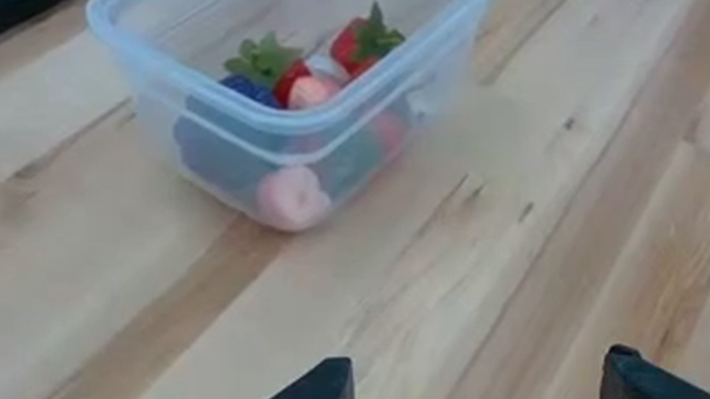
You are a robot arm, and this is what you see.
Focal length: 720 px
lateral gap to the strawberry located at (367, 40)	Left 3 cm
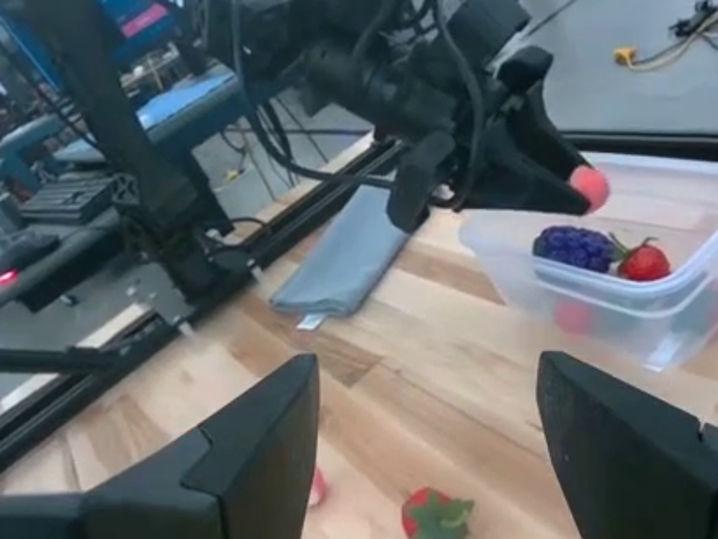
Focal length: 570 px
lateral gap to the red toy strawberry located at (434, 515)	Right 2 cm
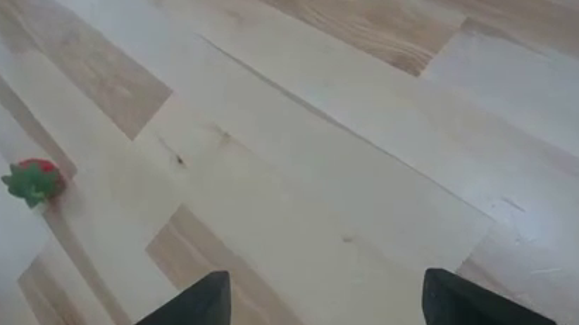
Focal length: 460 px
lateral gap to the strawberry	Left 19 cm
